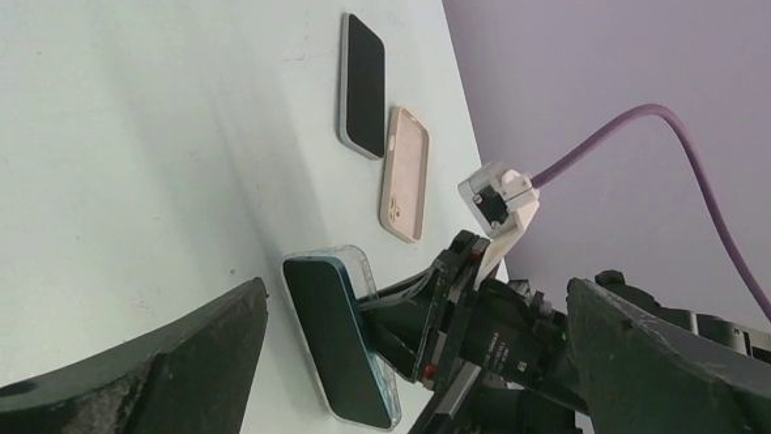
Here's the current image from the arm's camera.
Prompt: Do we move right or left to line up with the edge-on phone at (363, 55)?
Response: left

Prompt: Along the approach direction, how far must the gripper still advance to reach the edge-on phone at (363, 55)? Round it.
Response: 40 cm

